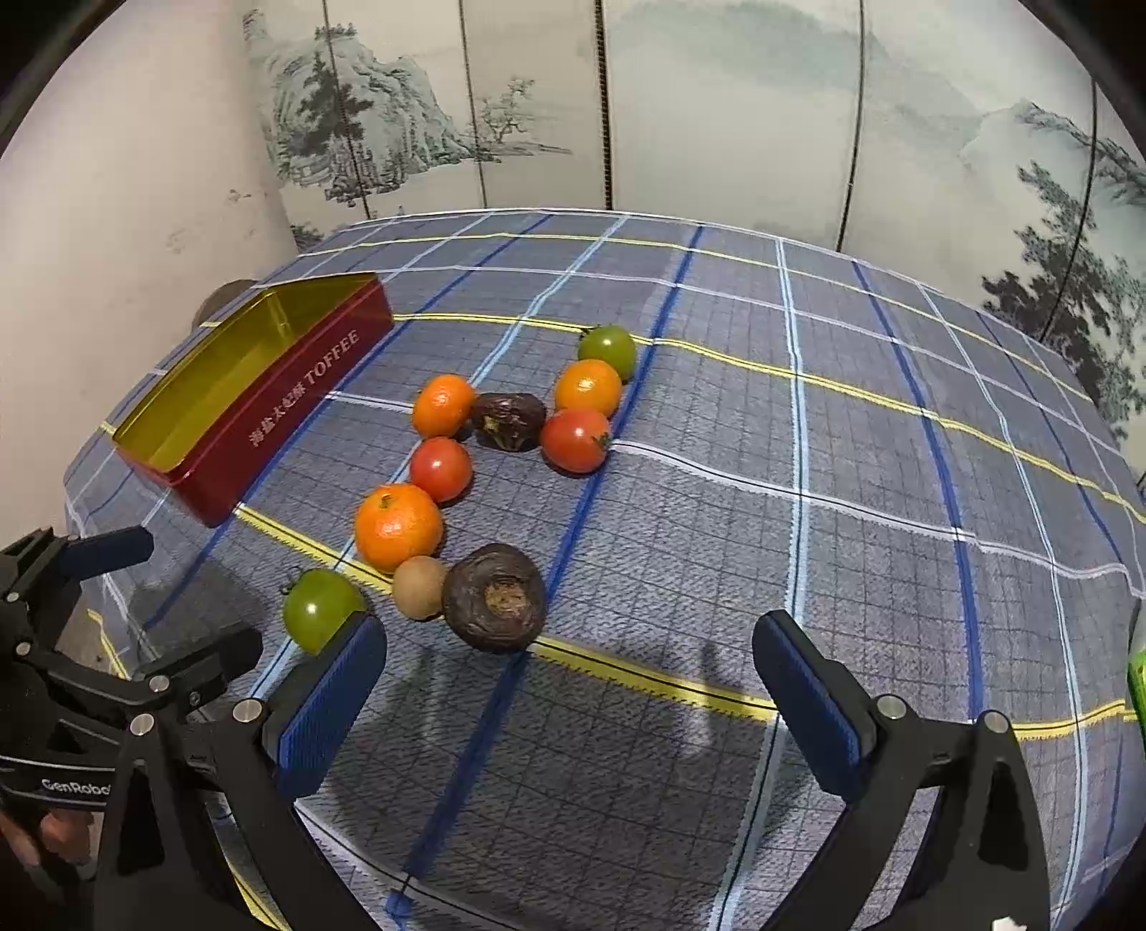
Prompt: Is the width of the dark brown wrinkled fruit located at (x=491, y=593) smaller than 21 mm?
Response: nope

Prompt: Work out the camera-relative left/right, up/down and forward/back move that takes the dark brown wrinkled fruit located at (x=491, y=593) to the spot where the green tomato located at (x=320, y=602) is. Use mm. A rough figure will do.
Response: left by 68, down by 6, back by 8

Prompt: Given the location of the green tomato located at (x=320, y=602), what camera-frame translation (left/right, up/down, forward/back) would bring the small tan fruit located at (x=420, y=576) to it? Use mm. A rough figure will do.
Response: left by 38, down by 10, back by 16

